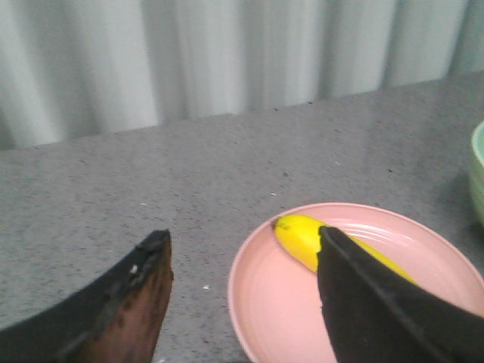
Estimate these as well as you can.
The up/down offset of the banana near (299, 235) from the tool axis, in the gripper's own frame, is 10.1 centimetres down.
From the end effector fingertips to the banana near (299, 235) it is 22.1 centimetres.
